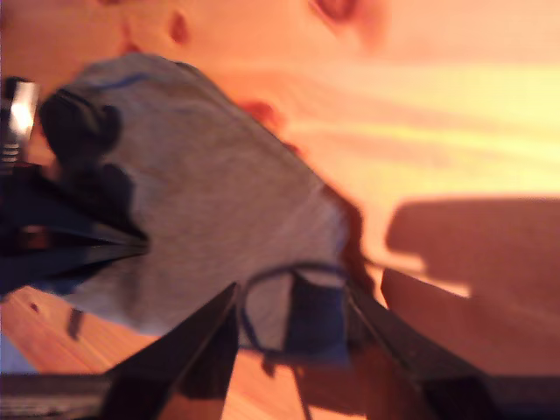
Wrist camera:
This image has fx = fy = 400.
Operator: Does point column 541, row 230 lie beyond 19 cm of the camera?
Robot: no
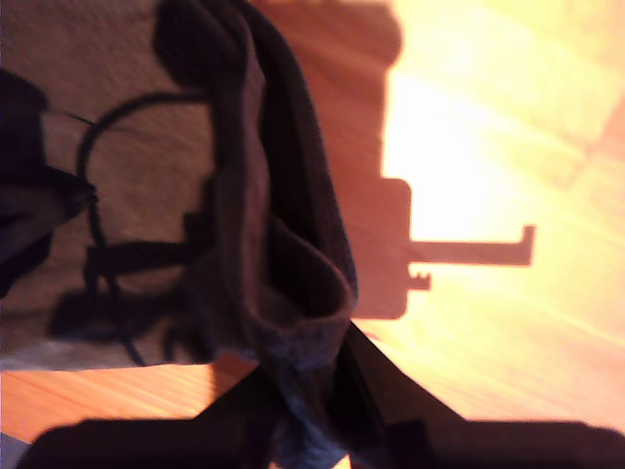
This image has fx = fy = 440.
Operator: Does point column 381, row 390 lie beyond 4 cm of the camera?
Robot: yes
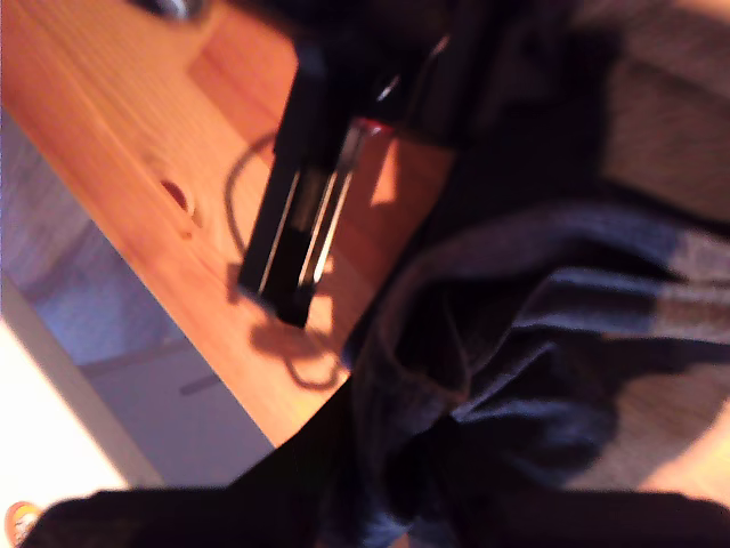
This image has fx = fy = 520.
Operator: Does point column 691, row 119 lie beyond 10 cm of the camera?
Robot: yes
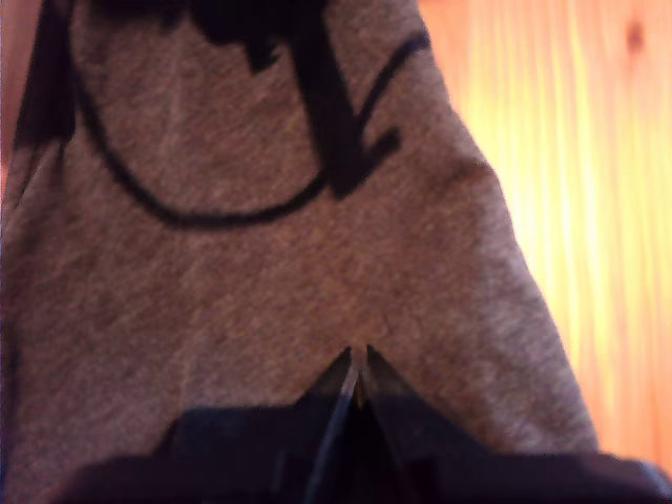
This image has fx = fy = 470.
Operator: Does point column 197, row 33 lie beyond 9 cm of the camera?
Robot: yes
